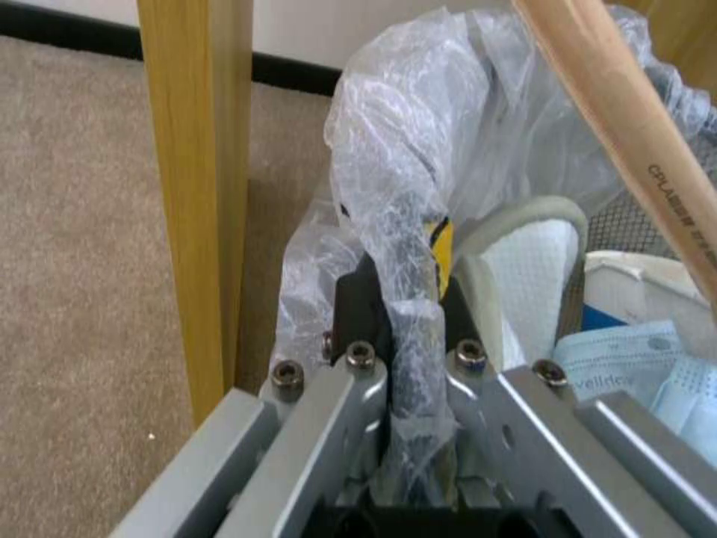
relative depth pixel (570, 181) wrt pixel (186, 117) (meters)	0.034
pixel (406, 88) depth (meters)	0.120
pixel (295, 52) ↔ pixel (406, 88) distance (meters)	0.700
depth of pixel (405, 72) (meters)	0.121
pixel (119, 86) depth beyond pixel (506, 468) (meters)	0.534
pixel (295, 52) camera depth (meters)	0.741
real distance pixel (119, 86) to pixel (506, 468) (meters)	0.743
line length pixel (186, 117) to pixel (405, 72) (meters)	0.092
